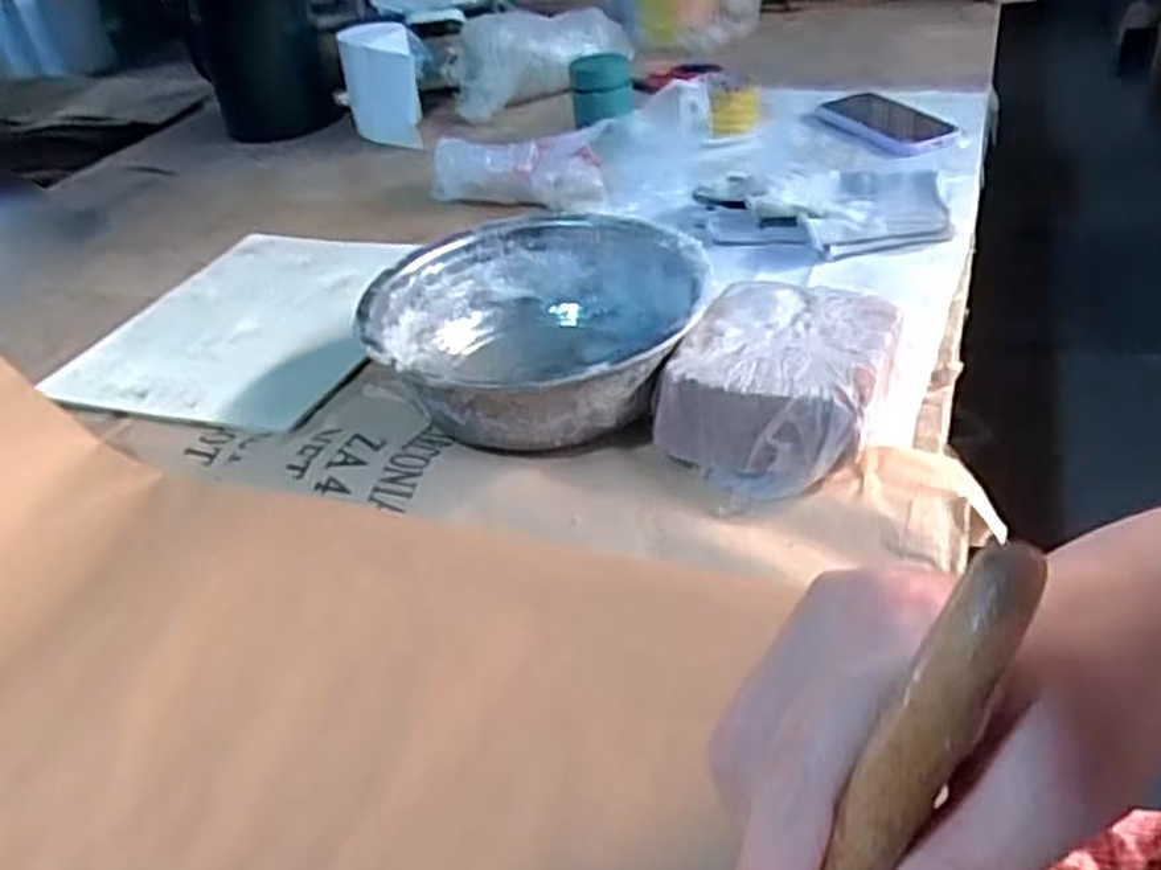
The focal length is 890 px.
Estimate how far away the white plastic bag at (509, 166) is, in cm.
86.8
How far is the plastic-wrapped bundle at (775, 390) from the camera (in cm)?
52.8
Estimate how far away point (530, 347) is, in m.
0.549
